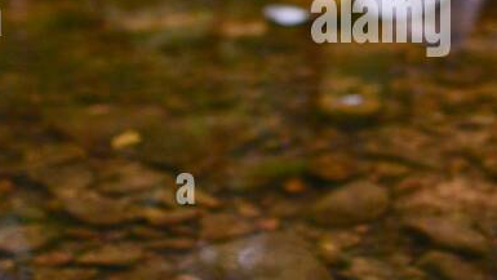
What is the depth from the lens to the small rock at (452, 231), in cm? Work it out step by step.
Edges: (405, 220), (487, 241)
Physical size parallel to the image plane ≈ 33.1 cm
Size in pixels = √((487 − 405)² + (241 − 220)²) = 85 px
Focal length ≈ 1120 px
Depth = focal length × physical size / size in pixels = 1120 × 33.1 / 85 = 436.1 cm
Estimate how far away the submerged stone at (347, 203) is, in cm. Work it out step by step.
Edges: (314, 211), (388, 196)
Physical size parallel to the image plane ≈ 31.0 cm
Size in pixels = √((388 − 314)² + (211 − 196)²) = 76 px
Depth = focal length × physical size / size in pixels = 1120 × 31.0 / 76 = 456.8 cm
